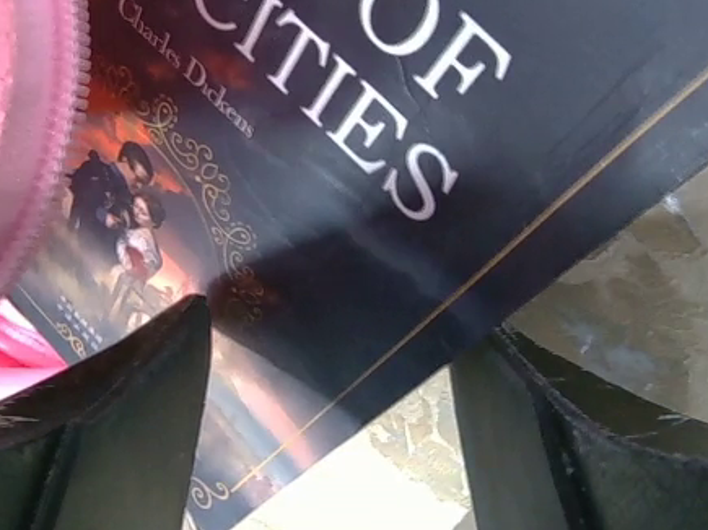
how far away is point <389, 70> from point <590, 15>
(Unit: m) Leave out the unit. 0.030
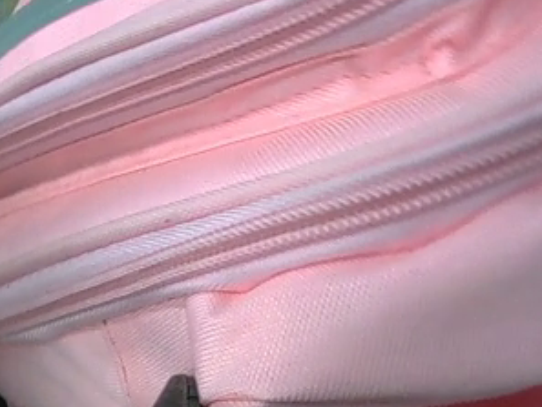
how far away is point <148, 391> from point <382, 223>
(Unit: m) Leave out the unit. 0.058
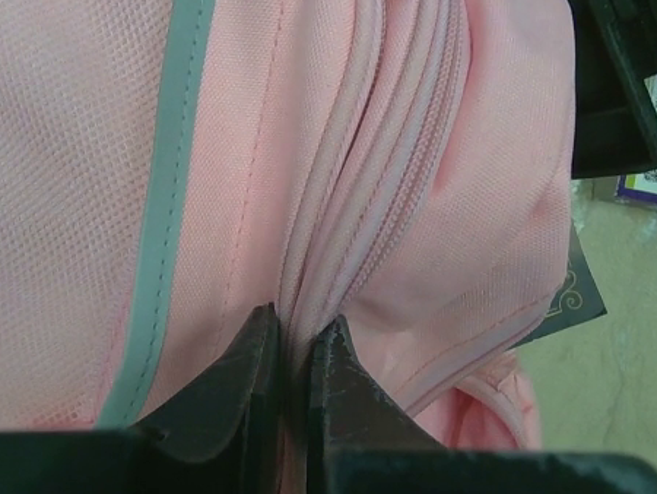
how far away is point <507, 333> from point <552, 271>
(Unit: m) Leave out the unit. 0.023
